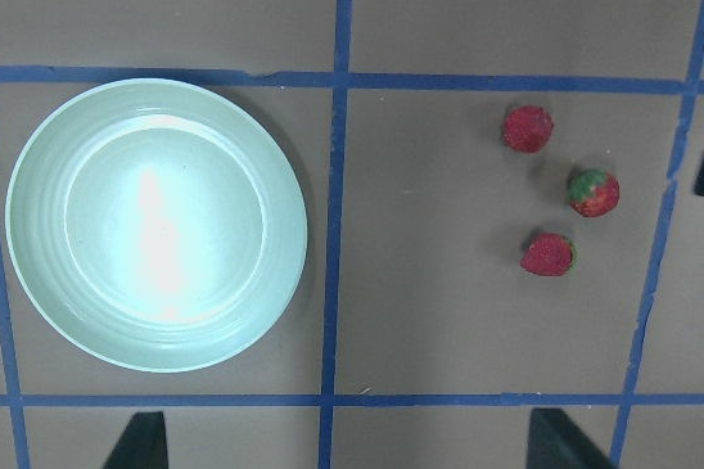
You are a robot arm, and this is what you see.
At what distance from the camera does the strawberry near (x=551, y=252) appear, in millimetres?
About 408 mm.

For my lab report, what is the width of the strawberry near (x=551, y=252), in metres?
Probably around 0.031 m.

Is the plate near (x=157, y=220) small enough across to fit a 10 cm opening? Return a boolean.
False

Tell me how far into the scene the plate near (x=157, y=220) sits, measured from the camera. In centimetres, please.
Maybe 41.0 cm.

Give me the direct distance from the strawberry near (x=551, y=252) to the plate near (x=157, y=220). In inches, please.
It's about 10.6 in.

